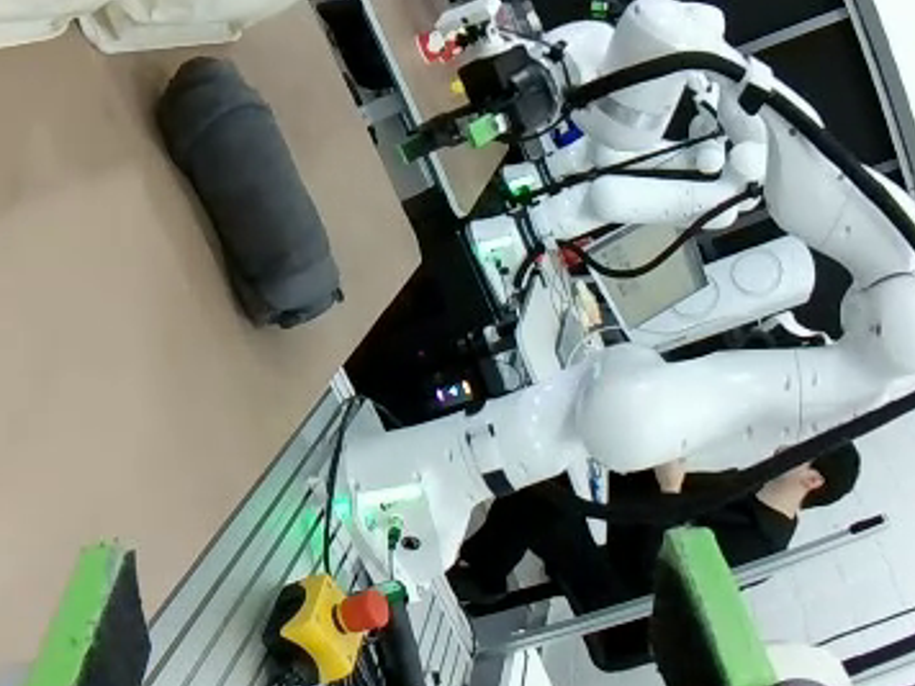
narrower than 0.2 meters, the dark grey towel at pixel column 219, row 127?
yes
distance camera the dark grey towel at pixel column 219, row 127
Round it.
About 0.65 meters from the camera.
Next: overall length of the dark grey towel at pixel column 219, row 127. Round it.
0.21 meters end to end.
